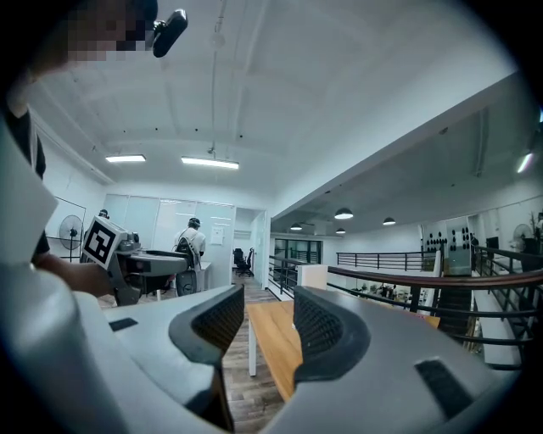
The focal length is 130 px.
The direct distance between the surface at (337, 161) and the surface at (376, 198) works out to 13 ft.
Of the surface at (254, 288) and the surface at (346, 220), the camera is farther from the surface at (346, 220).
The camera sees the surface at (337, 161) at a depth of 5 ft.
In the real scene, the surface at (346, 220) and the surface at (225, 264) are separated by 19 ft, point to point.
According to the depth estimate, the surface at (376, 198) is 13 ft from the camera.
